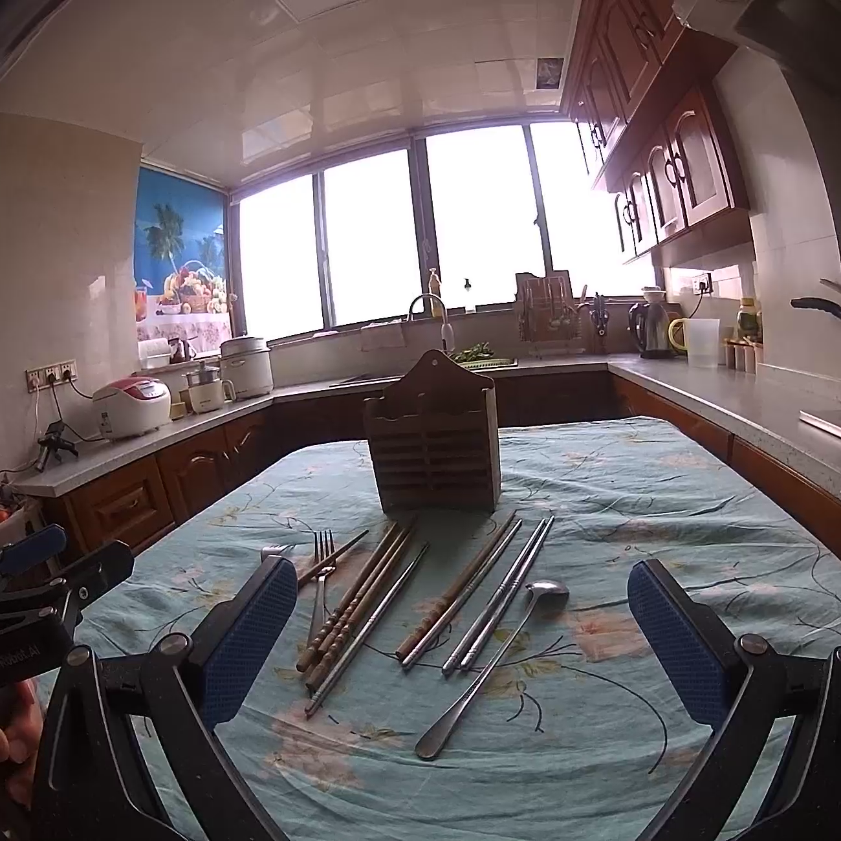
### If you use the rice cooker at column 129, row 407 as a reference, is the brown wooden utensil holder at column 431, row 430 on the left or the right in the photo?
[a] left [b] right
b

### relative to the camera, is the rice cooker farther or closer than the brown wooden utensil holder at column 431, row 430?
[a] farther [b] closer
a

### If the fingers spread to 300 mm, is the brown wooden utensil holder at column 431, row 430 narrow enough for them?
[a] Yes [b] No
a

